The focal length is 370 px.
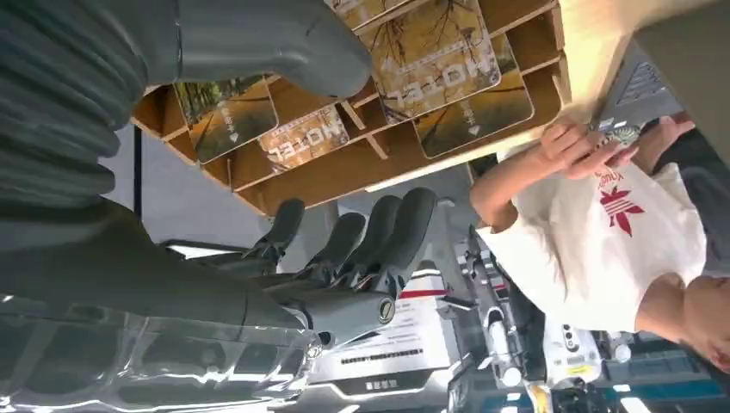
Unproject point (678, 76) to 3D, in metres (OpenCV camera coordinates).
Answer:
(0.266, -0.114, 0.313)

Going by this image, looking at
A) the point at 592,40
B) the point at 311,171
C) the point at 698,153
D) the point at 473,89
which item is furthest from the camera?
the point at 698,153

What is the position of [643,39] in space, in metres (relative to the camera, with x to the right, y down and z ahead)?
(0.263, -0.161, 0.348)

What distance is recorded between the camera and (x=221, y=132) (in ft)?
0.59

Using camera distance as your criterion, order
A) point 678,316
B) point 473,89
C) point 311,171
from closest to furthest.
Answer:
point 473,89
point 311,171
point 678,316

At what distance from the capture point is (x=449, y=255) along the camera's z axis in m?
3.70

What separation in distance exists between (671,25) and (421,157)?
1.028 ft

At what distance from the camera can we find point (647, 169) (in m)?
0.87

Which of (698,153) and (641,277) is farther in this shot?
(698,153)

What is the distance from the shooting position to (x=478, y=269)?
75.51 inches

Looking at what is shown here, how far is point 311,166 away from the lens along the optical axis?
0.804ft

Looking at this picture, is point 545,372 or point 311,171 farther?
point 545,372

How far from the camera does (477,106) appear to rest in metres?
0.17

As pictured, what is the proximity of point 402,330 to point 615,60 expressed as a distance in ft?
18.55

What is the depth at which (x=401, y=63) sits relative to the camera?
17.0cm

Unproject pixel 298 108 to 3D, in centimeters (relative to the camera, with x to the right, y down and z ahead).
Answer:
(-3.5, -5.2, 19.1)

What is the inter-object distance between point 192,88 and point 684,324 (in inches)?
36.65

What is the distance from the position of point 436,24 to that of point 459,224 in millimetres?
3715

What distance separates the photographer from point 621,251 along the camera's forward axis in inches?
30.88

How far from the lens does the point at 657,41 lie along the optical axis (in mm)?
340

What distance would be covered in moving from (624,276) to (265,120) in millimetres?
859

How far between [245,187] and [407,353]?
5.86m
